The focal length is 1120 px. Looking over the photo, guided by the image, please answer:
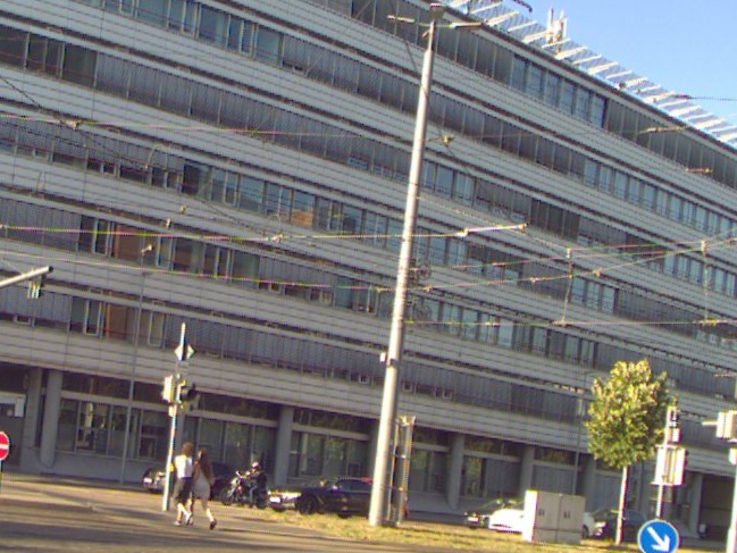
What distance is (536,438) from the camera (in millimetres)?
64104

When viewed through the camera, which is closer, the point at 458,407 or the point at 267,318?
the point at 267,318

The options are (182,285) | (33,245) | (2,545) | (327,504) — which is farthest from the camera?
(182,285)

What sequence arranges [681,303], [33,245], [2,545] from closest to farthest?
[2,545], [33,245], [681,303]

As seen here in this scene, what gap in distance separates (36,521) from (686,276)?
2423 inches

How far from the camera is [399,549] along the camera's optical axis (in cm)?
2523

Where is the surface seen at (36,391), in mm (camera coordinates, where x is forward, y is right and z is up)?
(44903, -13640, -4390)

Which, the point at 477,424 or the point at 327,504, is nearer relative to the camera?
the point at 327,504

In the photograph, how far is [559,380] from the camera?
66051 millimetres

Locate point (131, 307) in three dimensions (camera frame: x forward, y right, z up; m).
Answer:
(49.76, -10.60, -1.21)

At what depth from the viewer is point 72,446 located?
45.6 metres

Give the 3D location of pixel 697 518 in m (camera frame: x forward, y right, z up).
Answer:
(76.87, 21.09, -15.33)

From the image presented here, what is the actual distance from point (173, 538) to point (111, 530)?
1151mm

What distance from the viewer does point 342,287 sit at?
55129mm

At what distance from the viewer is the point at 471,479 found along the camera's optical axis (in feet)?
208

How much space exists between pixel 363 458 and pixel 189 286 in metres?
13.9

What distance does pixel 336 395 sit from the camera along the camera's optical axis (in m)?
53.6

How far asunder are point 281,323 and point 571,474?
80.8ft

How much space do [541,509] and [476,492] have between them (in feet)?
88.9

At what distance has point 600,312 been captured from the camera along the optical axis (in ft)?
225

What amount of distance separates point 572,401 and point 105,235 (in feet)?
103

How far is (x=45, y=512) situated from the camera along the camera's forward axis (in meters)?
22.4

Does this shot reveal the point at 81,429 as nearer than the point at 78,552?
No
